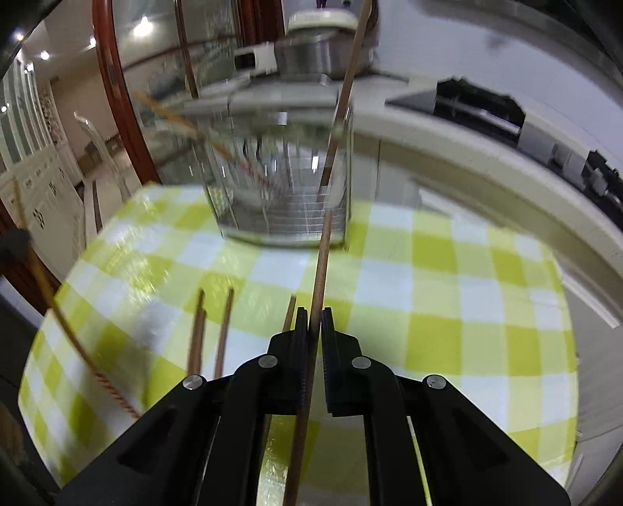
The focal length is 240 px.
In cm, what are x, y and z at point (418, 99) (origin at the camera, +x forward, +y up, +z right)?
(39.3, 33.5, 22.4)

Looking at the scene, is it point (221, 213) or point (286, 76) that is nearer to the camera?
point (221, 213)

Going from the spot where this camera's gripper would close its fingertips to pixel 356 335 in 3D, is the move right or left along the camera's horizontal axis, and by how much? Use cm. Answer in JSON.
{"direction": "right", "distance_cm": 3.6}

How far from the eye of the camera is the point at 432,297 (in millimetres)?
218

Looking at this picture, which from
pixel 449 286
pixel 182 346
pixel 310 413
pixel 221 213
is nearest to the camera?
pixel 310 413

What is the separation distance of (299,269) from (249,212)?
0.079 m

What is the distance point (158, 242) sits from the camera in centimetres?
30.2

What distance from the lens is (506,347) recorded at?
0.554 feet

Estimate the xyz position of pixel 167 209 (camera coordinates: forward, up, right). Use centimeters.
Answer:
(35.9, 8.4, -25.6)

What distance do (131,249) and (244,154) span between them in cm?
26.8

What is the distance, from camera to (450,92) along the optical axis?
364 mm

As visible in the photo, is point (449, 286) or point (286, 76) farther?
point (286, 76)

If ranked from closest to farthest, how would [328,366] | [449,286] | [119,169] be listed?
[328,366], [449,286], [119,169]

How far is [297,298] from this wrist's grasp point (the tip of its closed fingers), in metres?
0.103

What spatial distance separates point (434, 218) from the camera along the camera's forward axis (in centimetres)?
29.3

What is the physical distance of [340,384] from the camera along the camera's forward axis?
71 millimetres

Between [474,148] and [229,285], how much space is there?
1.166 ft

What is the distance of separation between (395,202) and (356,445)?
410 millimetres

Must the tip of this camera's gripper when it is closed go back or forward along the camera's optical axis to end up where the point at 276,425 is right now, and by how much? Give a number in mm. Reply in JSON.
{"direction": "forward", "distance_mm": 23}

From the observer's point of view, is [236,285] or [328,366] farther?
[236,285]

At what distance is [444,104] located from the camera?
15.09 inches

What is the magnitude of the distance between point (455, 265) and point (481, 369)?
0.123 m

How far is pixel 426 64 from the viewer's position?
578 millimetres

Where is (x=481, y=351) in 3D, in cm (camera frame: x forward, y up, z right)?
(17.3, -8.9, 15.8)

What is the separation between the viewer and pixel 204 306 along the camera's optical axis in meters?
0.229

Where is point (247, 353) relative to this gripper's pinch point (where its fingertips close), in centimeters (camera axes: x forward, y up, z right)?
(6.6, -4.8, -6.0)

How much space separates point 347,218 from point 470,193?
0.788 feet
